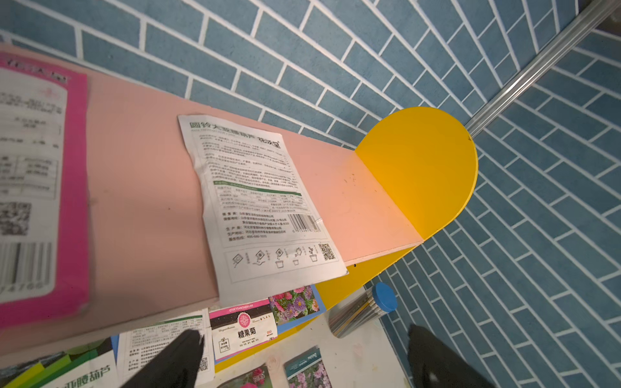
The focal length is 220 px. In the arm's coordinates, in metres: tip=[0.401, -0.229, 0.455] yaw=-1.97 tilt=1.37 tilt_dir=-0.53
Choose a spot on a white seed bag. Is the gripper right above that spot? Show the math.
White seed bag: pixel (262, 205)
Going straight down, the gripper lands at: (266, 357)
Error right in the picture ≈ -0.019 m
Error up in the picture ≈ 0.104 m
Picture right, in the arm's axes = (cos(yaw), sin(yaw)) = (cos(-1.97), sin(-1.97)) = (-0.389, -0.921)
Picture up, in the arm's axes = (-sin(yaw), cos(yaw)) = (0.921, -0.389)
Move = error right × picture right + error up × picture up = -0.019 × (-0.389, -0.921) + 0.104 × (0.921, -0.389) = (0.103, -0.023) m
Goal = tip + move = (0.401, -0.229) + (0.103, -0.023) = (0.504, -0.252) m
Length of the move = √(0.103² + (-0.023)²) = 0.106 m
Lined up (within 0.02 m)? 0.106 ≥ 0.02, so no
